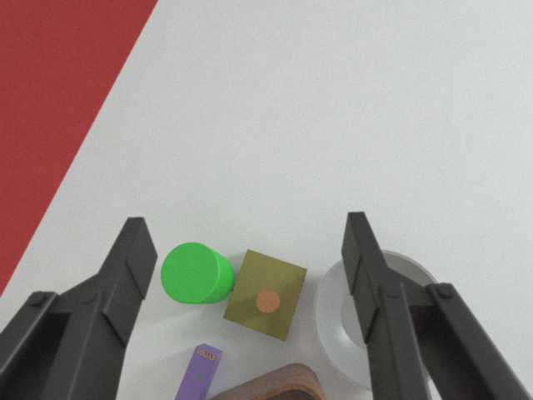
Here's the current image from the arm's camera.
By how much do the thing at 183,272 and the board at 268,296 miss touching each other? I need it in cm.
0.3 cm.
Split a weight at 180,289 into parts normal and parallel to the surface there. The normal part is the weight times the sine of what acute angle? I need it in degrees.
90°.
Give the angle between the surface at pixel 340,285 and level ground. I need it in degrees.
43°.
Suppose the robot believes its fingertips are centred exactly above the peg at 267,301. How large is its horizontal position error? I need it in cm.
2.6 cm.
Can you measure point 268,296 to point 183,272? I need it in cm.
8.2 cm.
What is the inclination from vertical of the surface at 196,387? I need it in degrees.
90°.
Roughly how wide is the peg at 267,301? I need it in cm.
2.1 cm.
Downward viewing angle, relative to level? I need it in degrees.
72°.
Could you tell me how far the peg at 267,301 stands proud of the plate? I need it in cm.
2.6 cm.
